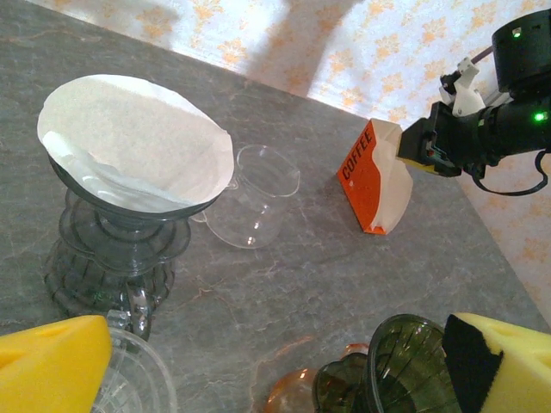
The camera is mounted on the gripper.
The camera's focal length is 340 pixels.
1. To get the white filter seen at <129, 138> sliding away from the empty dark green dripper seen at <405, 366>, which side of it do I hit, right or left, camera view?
Right
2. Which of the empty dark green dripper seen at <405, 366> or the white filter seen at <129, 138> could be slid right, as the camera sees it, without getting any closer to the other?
The empty dark green dripper
